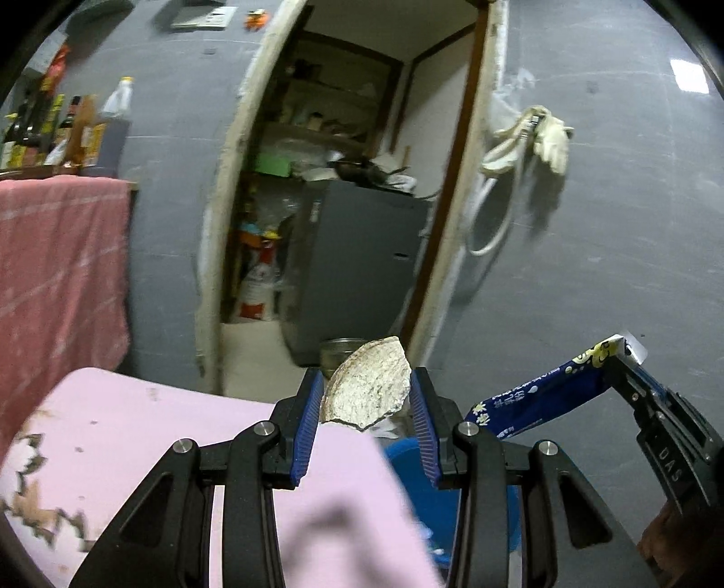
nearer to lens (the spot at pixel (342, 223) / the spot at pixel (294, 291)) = spot at pixel (342, 223)
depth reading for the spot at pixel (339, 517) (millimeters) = 205
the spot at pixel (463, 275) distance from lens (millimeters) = 898
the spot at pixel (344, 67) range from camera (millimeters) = 1510
